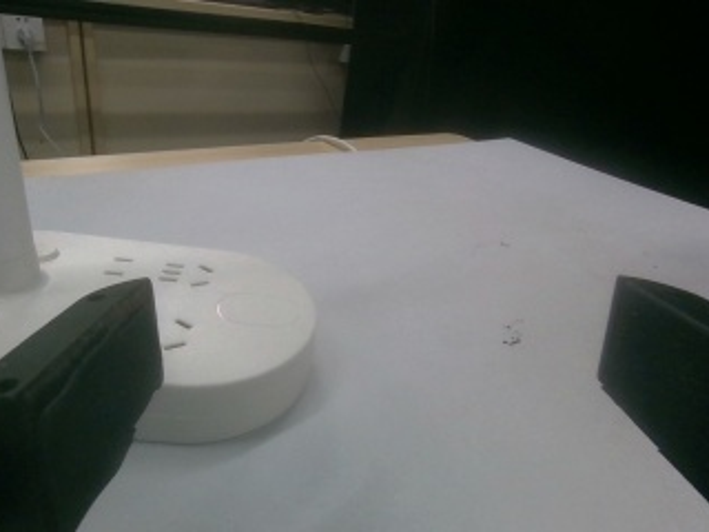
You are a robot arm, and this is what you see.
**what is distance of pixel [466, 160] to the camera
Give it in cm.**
57.1 cm or so.

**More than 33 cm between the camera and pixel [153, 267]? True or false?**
False.

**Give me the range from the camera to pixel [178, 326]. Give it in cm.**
It's about 18.8 cm away.

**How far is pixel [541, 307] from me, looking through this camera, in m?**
Roughly 0.307 m.

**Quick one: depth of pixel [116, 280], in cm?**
20.7 cm from the camera.

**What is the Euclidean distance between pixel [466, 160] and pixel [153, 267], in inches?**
Looks like 17.1 in.

